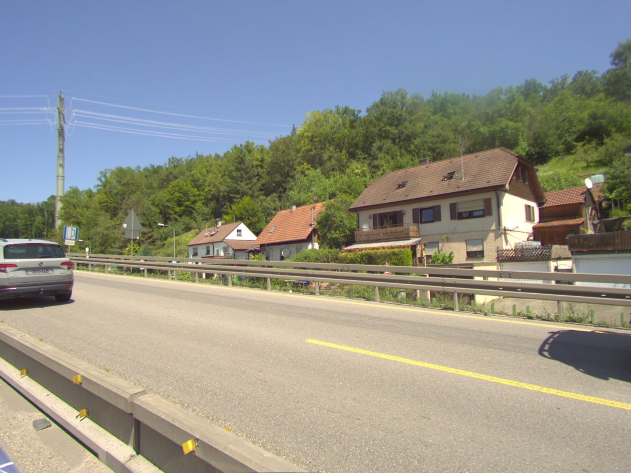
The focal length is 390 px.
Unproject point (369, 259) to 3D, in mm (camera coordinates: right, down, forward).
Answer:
(4064, 1728, 30288)

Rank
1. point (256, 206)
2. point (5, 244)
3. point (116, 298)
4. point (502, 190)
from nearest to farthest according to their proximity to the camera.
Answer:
1. point (5, 244)
2. point (116, 298)
3. point (502, 190)
4. point (256, 206)

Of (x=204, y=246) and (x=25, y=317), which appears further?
(x=204, y=246)

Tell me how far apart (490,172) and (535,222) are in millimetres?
7426

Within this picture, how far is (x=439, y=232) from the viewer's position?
30.7m

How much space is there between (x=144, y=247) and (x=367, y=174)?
37568mm

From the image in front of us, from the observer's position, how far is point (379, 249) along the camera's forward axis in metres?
30.6

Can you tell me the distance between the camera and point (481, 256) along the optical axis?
2879 centimetres

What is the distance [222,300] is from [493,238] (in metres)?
23.1

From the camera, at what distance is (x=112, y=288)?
12921 millimetres

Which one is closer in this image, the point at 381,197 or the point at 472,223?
the point at 472,223

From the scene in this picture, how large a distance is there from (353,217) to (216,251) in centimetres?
2552

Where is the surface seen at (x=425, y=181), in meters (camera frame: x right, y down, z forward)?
(9.13, -4.43, 33.63)

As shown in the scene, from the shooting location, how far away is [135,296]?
36.0ft

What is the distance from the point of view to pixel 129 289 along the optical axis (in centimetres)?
1258

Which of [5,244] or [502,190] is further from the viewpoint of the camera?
[502,190]

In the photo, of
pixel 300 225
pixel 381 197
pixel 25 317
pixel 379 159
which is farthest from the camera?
pixel 379 159

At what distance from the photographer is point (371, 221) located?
34.8m

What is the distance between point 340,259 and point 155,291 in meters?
21.2

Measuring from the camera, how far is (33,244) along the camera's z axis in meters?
7.60

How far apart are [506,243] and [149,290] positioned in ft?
79.2

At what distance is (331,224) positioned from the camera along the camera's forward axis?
131 ft

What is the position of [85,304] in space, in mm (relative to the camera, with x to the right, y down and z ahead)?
(-5240, 1500, 8583)
